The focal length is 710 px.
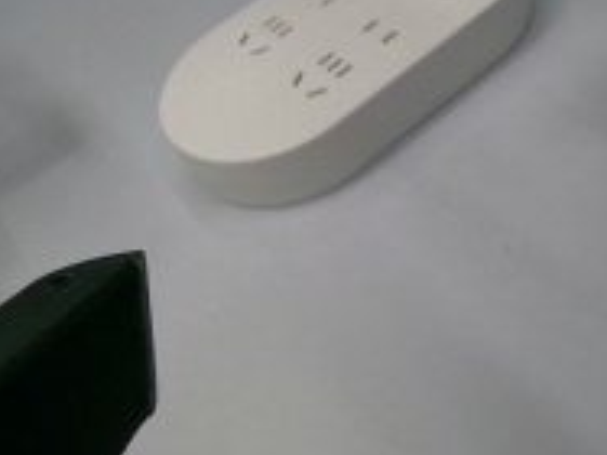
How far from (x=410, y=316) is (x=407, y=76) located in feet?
0.312

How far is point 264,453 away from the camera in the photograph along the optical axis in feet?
0.760

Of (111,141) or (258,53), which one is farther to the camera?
(111,141)

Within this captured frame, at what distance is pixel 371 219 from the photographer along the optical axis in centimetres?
27.2

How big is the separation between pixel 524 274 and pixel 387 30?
0.390ft

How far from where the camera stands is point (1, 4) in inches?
19.26

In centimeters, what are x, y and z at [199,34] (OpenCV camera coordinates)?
(-5.4, -10.4, 39.2)

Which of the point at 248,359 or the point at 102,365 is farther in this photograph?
the point at 248,359

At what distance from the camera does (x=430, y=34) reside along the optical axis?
0.278 metres

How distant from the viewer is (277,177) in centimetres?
27.7

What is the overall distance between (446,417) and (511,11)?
0.171m

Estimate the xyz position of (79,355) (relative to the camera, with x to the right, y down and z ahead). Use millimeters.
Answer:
(-24, 14, 82)

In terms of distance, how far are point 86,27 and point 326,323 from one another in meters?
0.274

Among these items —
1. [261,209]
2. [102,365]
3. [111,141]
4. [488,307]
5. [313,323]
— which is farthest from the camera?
[111,141]

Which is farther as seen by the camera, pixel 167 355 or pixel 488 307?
pixel 167 355

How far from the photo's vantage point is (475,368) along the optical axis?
0.220 meters

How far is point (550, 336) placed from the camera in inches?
8.53

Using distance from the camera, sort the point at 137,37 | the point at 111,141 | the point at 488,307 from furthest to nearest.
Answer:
the point at 137,37, the point at 111,141, the point at 488,307

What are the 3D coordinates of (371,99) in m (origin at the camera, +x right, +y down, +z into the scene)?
(0.027, -0.049, 0.269)

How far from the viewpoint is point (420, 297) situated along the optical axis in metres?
0.243

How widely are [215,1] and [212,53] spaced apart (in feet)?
0.324

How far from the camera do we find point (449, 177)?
271 millimetres

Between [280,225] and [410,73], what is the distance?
0.261ft
